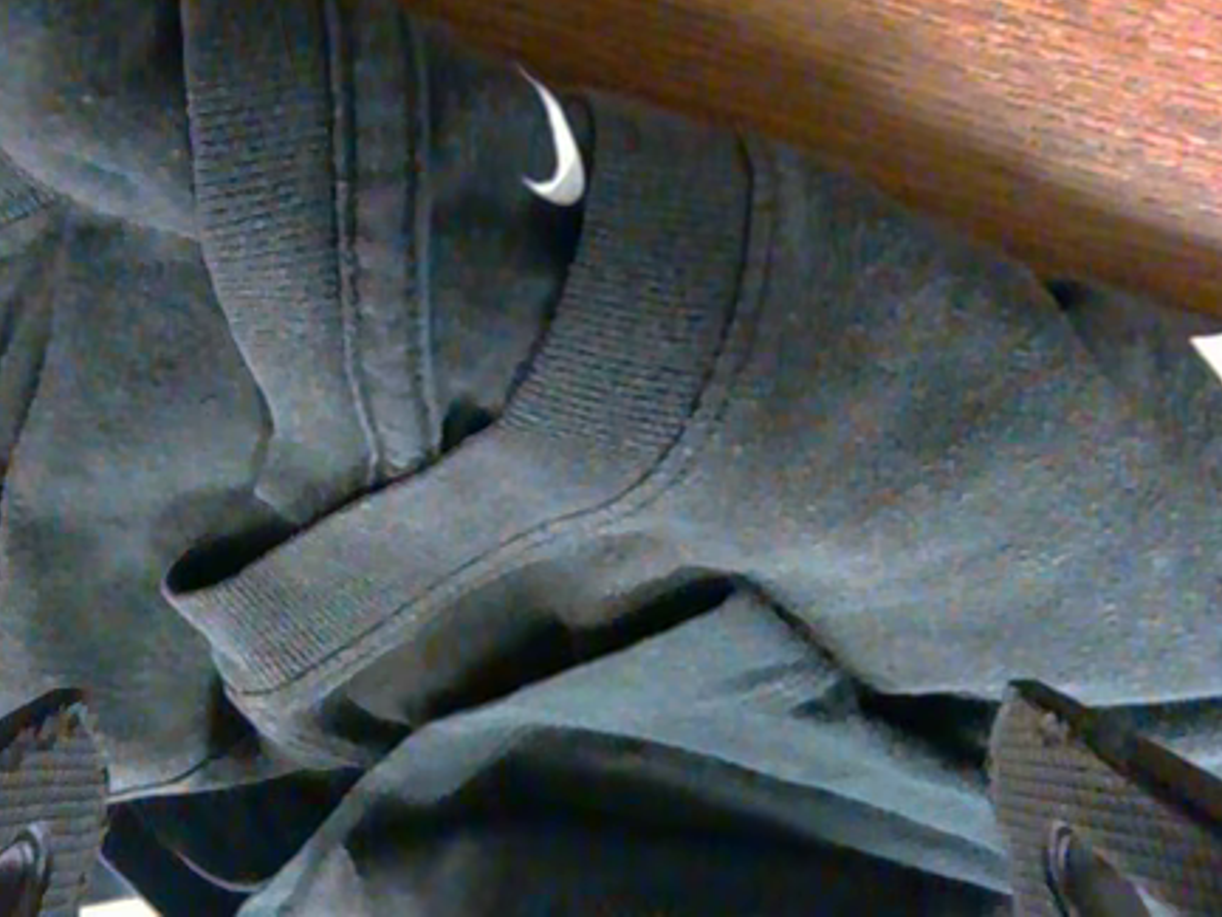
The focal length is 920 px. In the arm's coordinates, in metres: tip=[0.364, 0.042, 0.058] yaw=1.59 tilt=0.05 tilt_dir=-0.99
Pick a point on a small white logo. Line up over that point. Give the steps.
Small white logo: pixel (565, 179)
Where the gripper would land: (557, 535)
Error right in the image ≈ 0.000 m
Error up in the image ≈ 0.048 m
Image right, in the arm's axes = (cos(yaw), sin(yaw)) = (cos(1.59), sin(1.59)) = (-0.019, 1.000)
Image up, in the arm's axes = (-sin(yaw), cos(yaw)) = (-1.000, -0.019)
Move = error right × image right + error up × image up = 0.000 × (-0.019, 1.000) + 0.048 × (-1.000, -0.019) = (-0.048, -0.001) m
Target = tip + move = (0.364, 0.042) + (-0.048, -0.001) = (0.316, 0.041) m
Length of the move = √((-0.048)² + (-0.001)²) = 0.048 m
Lined up already (within 0.02 m)? 0.048 ≥ 0.02, so no
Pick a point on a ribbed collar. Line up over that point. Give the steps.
Ribbed collar: pixel (492, 466)
Where the gripper would land: (557, 535)
Error right in the image ≈ -0.009 m
Error up in the image ≈ 0.012 m
Image right, in the arm's axes = (cos(yaw), sin(yaw)) = (cos(1.59), sin(1.59)) = (-0.019, 1.000)
Image up, in the arm's axes = (-sin(yaw), cos(yaw)) = (-1.000, -0.019)
Move = error right × image right + error up × image up = -0.009 × (-0.019, 1.000) + 0.012 × (-1.000, -0.019) = (-0.012, -0.009) m
Target = tip + move = (0.364, 0.042) + (-0.012, -0.009) = (0.352, 0.033) m
Length of the move = √((-0.012)² + (-0.009)²) = 0.015 m
Lined up already (within 0.02 m)? 0.015 < 0.02, so yes
